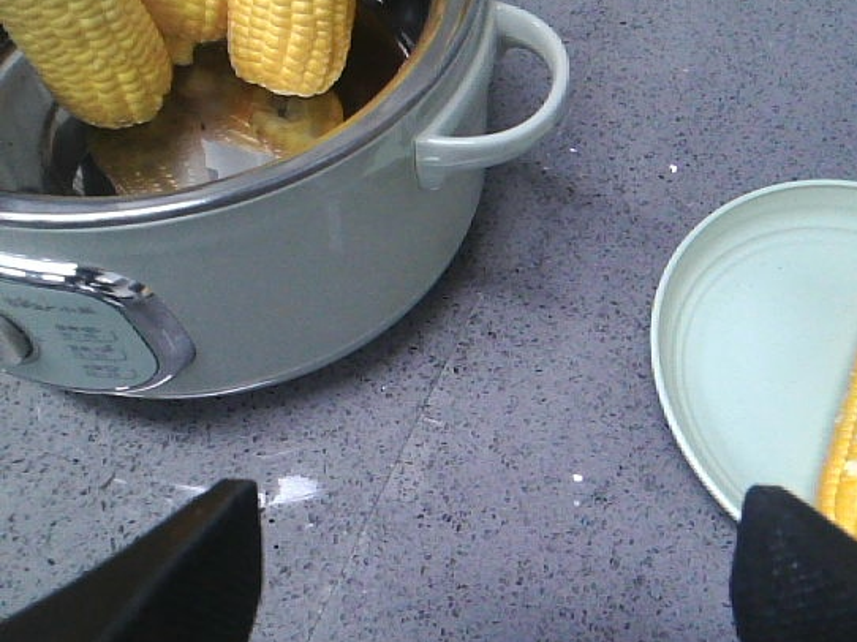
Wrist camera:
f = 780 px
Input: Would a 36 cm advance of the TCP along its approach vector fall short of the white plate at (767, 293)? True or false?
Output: false
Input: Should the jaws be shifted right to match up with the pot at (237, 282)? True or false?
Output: false
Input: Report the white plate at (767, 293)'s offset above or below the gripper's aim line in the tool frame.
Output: 4.0 cm down
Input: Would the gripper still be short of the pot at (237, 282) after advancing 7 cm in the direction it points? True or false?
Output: true
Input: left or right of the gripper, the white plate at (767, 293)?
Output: right
